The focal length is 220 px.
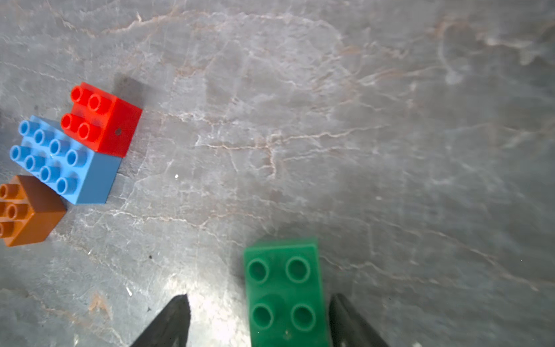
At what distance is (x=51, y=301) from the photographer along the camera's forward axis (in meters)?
0.14

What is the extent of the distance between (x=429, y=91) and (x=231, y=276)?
0.12 m

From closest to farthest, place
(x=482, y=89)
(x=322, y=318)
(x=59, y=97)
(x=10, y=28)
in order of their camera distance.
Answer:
(x=322, y=318), (x=482, y=89), (x=59, y=97), (x=10, y=28)

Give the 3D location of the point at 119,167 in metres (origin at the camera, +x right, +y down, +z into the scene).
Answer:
(-0.104, -0.003, 0.138)

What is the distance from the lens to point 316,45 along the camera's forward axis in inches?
4.65

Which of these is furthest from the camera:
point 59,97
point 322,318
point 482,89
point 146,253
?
point 59,97

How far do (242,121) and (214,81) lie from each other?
3.0 cm

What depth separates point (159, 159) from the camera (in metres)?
0.13

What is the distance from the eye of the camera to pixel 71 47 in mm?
157

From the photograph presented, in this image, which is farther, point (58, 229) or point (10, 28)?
point (10, 28)

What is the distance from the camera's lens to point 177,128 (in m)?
0.13

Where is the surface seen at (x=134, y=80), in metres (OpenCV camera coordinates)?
(-0.095, -0.057, 0.142)

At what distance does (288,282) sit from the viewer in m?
0.08

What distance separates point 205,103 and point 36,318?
185 mm

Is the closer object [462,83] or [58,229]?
[462,83]

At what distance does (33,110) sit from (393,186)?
25.5cm

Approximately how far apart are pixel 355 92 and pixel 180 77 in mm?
101

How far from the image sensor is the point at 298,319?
8.1 centimetres

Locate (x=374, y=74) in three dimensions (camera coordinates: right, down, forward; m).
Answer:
(0.045, -0.043, 0.111)

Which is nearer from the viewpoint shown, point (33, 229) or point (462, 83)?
point (462, 83)

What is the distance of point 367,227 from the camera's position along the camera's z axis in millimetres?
105

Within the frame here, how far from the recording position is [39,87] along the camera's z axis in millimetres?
161

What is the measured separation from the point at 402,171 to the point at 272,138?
6.2cm
